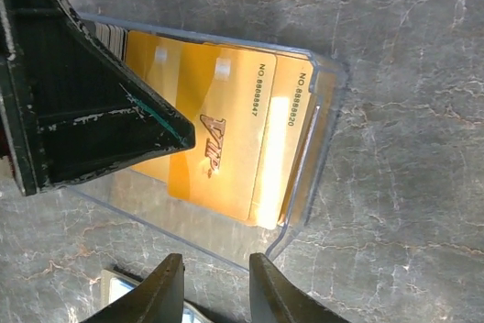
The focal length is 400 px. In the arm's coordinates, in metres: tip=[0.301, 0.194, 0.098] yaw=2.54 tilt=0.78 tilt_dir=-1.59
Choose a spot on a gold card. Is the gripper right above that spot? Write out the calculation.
Gold card: at (152, 58)
Where the gripper would land: (279, 219)
Gap right in the image ~ -0.088 m
Gap up in the image ~ 0.085 m
Image right, in the arm's axes = (cos(yaw), sin(yaw)) = (cos(2.54), sin(2.54)) = (-0.824, 0.566)
Image up, in the arm's axes = (-sin(yaw), cos(yaw)) = (-0.566, -0.824)
Move = gap right * image right + gap up * image up = -0.088 * (-0.824, 0.566) + 0.085 * (-0.566, -0.824) = (0.024, -0.120) m
Target = tip + move = (0.301, 0.194) + (0.024, -0.120) = (0.325, 0.074) m
Length of the move = sqrt(0.024**2 + (-0.120)**2) = 0.122 m
Lined up (within 0.02 m)? 0.122 >= 0.02, so no
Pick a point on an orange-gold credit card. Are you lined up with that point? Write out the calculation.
Orange-gold credit card: at (225, 73)
Where the gripper would land: (279, 219)
Gap right in the image ~ -0.030 m
Gap up in the image ~ 0.073 m
Image right, in the arm's axes = (cos(yaw), sin(yaw)) = (cos(2.54), sin(2.54)) = (-0.824, 0.566)
Image up, in the arm's axes = (-sin(yaw), cos(yaw)) = (-0.566, -0.824)
Move = gap right * image right + gap up * image up = -0.030 * (-0.824, 0.566) + 0.073 * (-0.566, -0.824) = (-0.017, -0.077) m
Target = tip + move = (0.301, 0.194) + (-0.017, -0.077) = (0.284, 0.117) m
Length of the move = sqrt((-0.017)**2 + (-0.077)**2) = 0.079 m
Lined up (within 0.02 m)? 0.079 >= 0.02, so no
